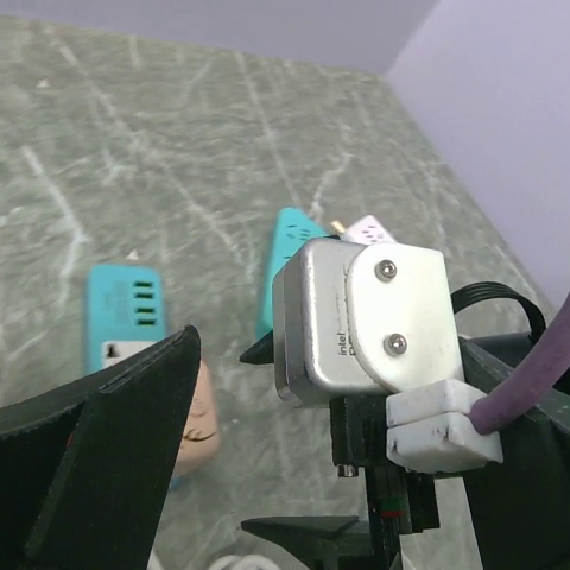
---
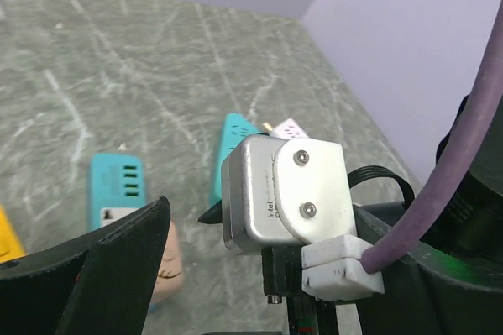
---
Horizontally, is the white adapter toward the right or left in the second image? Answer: Right
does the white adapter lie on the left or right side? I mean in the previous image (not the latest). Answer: Right
